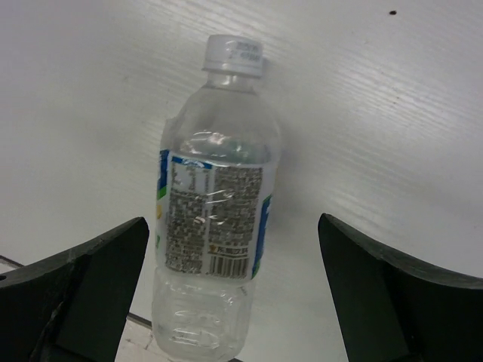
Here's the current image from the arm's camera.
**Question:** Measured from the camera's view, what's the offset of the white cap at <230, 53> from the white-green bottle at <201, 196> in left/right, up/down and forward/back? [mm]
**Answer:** right by 13; up by 88; forward by 36

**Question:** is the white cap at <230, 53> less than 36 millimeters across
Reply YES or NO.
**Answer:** YES

